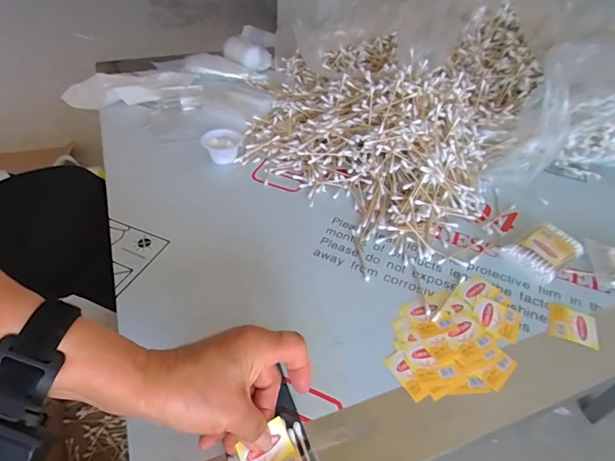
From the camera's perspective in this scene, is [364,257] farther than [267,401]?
Yes

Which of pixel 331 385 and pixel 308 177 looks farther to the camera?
pixel 308 177

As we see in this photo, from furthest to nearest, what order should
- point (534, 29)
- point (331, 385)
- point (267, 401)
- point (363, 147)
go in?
1. point (534, 29)
2. point (363, 147)
3. point (331, 385)
4. point (267, 401)

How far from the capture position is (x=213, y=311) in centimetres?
41.0

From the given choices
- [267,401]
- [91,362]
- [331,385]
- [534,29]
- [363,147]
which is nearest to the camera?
[91,362]

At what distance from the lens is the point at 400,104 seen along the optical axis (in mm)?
495

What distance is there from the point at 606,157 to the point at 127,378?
2.054 ft

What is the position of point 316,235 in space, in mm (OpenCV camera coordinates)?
(11, 5, 471)

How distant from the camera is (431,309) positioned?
0.40m

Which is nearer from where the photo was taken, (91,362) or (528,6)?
(91,362)

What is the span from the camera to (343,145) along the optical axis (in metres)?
0.53

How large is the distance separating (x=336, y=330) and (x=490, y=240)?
21.7 centimetres

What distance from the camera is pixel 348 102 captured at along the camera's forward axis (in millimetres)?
546

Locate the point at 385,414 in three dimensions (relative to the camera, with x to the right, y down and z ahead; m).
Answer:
(0.063, 0.147, 0.334)

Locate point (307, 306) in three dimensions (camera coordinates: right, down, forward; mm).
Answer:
(0, 73, 403)

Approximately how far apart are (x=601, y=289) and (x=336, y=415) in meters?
0.31

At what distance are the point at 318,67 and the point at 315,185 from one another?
0.697 feet

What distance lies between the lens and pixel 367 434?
0.32m

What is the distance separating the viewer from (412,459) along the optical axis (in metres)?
0.31

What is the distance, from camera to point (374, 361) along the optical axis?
36.6 cm

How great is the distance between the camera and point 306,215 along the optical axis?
0.50m

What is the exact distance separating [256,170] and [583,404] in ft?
2.53

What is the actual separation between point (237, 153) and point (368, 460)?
398 millimetres
